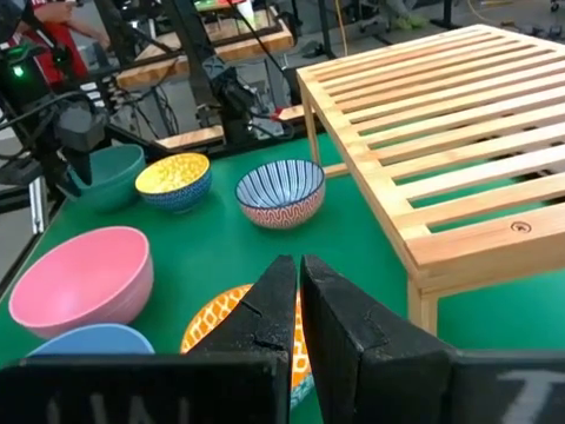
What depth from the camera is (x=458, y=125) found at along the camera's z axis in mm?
300

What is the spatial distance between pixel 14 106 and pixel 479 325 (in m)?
0.58

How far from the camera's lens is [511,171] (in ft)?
0.76

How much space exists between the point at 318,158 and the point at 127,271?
0.31 m

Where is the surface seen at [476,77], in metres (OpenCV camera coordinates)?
(0.183, -0.128, 0.367)

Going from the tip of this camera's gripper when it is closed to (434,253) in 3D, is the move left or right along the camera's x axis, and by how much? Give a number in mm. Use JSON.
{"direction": "right", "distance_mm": 69}

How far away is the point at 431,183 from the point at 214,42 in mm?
1754

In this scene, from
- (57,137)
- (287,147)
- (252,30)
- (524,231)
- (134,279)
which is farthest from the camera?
(252,30)

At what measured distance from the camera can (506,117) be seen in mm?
289

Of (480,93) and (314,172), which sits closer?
(480,93)

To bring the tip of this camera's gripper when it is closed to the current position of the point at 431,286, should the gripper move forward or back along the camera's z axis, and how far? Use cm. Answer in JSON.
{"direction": "forward", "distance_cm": 8.7}

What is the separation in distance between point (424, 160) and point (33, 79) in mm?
482

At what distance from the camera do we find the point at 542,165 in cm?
23.1

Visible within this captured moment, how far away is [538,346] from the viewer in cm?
31.7

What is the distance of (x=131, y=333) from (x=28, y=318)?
0.467 feet

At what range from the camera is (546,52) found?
385mm

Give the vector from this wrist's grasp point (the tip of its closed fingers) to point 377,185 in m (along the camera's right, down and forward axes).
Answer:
(0.055, -0.036, 0.142)

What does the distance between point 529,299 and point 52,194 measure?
0.76 meters

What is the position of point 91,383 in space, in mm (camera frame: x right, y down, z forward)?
(-17, 15, 33)

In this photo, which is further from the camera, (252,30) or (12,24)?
(252,30)

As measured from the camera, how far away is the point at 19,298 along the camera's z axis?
39.1 centimetres

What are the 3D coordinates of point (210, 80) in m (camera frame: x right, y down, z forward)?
(-0.121, -0.220, 0.637)

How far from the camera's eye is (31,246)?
2.035ft

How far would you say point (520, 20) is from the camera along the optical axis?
3.55 meters

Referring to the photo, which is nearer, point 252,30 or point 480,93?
point 480,93

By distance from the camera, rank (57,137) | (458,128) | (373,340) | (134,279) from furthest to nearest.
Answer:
(57,137)
(134,279)
(458,128)
(373,340)

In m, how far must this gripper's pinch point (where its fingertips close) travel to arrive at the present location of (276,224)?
0.37
